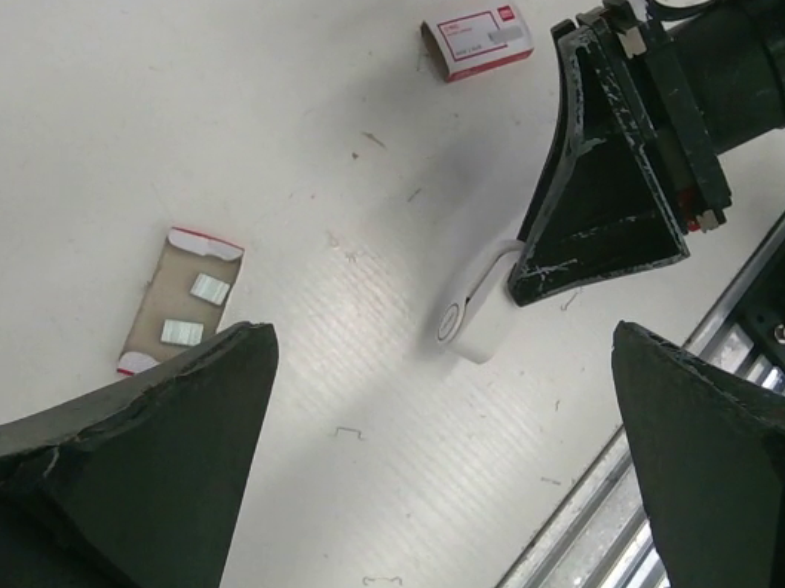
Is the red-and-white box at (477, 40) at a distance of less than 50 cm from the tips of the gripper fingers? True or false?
true

